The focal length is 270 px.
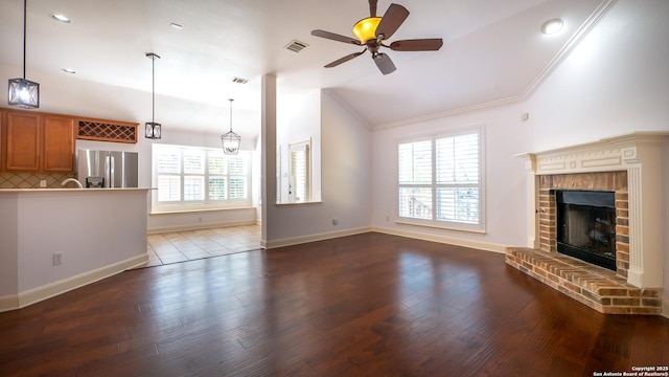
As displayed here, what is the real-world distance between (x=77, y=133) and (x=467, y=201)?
7.87 meters

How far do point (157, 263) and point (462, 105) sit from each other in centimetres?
566

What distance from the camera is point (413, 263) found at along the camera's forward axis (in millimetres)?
3973

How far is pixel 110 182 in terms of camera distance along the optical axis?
5656mm

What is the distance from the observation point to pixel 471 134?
16.1 feet

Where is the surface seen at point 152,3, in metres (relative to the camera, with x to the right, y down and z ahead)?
(-1.93, -1.96, 2.88)

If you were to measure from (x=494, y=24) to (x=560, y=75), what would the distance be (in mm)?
1130

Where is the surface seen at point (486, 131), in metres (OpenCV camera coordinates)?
(2.64, -0.99, 4.71)

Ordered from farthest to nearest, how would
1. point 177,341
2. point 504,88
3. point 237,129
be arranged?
point 237,129, point 504,88, point 177,341

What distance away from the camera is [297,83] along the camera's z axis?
533cm

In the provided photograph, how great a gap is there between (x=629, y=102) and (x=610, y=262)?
168 centimetres

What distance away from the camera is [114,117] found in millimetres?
5984

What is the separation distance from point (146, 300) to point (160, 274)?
850mm

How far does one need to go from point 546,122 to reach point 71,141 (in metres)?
8.48

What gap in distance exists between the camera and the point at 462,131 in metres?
5.02

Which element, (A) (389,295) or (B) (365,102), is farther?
(B) (365,102)

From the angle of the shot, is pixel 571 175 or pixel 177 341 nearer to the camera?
pixel 177 341

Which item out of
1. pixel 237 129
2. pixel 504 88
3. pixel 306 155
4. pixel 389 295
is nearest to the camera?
pixel 389 295

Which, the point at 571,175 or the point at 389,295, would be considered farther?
the point at 571,175

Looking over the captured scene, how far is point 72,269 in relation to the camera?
3027 millimetres

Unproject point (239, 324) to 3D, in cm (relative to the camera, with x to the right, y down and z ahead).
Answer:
(-79, 112, 225)

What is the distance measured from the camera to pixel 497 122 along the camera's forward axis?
459 cm

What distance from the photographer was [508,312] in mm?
2436
